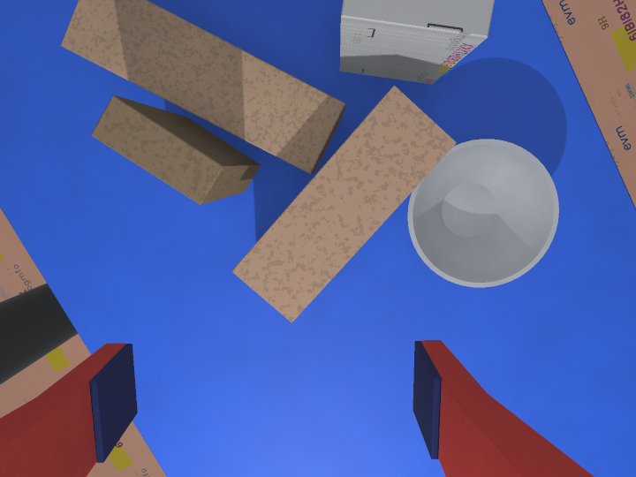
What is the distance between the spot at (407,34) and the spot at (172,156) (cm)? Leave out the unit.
16.7
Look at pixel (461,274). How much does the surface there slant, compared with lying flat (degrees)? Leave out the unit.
61
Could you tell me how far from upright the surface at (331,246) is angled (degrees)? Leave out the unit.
90
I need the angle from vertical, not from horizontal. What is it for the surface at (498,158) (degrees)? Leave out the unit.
36
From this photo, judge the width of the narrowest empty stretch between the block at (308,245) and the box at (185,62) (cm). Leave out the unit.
0.4
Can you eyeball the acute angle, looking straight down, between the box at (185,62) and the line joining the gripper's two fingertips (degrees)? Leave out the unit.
27
